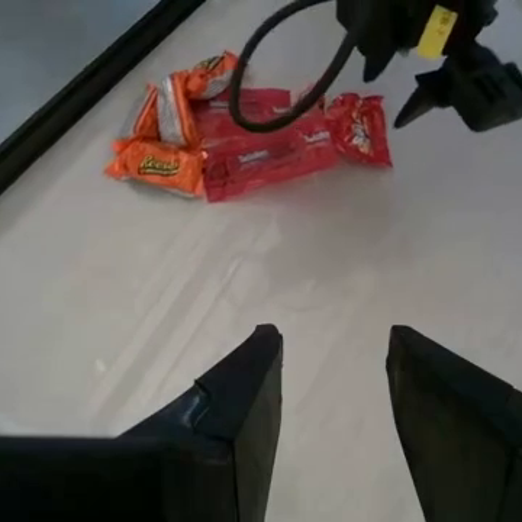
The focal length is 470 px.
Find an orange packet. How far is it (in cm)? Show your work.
Pixel: (158, 164)
Edge pixels: (118, 156), (201, 175)
Size in pixels = sqrt((201 - 118)**2 + (175 - 156)**2) = 85 px
True size ~ 7.0 cm
Depth = focal length * true size / size in pixels = 470 * 7.0 / 85 = 38.7 cm
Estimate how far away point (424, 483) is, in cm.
8.1
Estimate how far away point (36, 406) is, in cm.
31.1
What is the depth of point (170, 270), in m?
0.36
